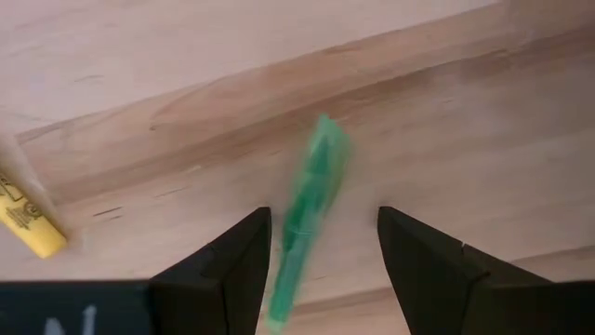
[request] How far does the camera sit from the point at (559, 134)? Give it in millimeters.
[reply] I'd estimate 101 mm.
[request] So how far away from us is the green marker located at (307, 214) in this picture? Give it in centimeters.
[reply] The depth is 11 cm.
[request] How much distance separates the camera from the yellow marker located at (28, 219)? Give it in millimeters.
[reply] About 106 mm from the camera.
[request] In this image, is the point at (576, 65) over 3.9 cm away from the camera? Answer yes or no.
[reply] Yes.
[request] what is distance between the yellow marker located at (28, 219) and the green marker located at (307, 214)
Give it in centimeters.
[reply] They're about 10 cm apart.
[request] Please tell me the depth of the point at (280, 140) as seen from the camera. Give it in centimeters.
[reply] About 10 cm.
